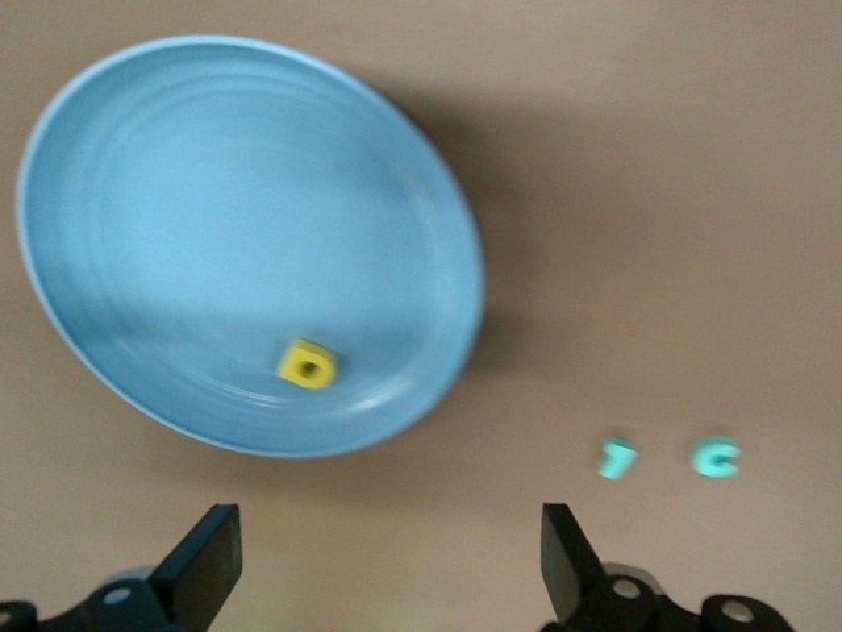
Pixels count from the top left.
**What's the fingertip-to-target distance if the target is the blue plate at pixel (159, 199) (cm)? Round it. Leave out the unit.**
17

